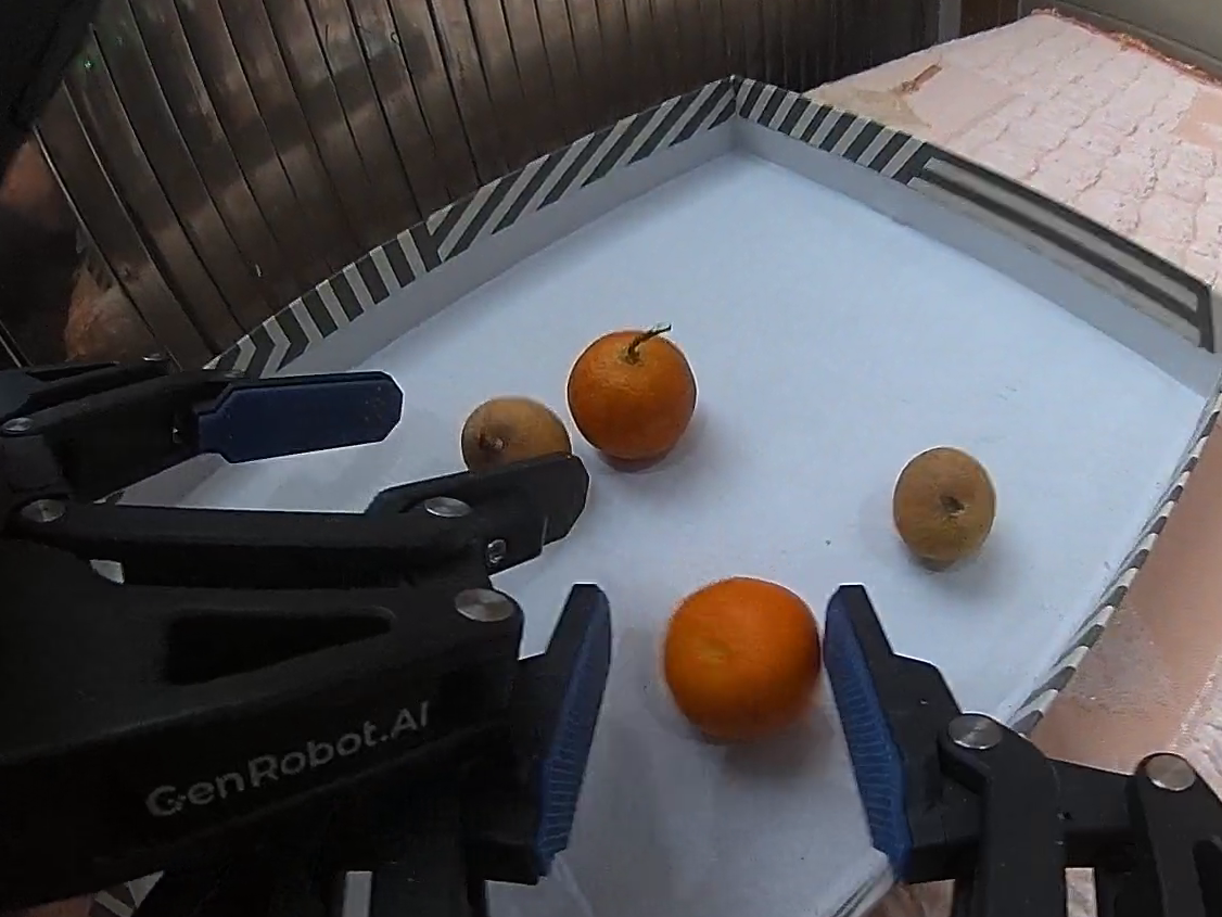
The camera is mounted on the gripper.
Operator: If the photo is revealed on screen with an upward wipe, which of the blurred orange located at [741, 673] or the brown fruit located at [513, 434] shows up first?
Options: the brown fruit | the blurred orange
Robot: the blurred orange
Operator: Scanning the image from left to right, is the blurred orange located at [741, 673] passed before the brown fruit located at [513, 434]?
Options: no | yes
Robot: no
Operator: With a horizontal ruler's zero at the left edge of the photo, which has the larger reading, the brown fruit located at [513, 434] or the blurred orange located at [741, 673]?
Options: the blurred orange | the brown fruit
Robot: the blurred orange
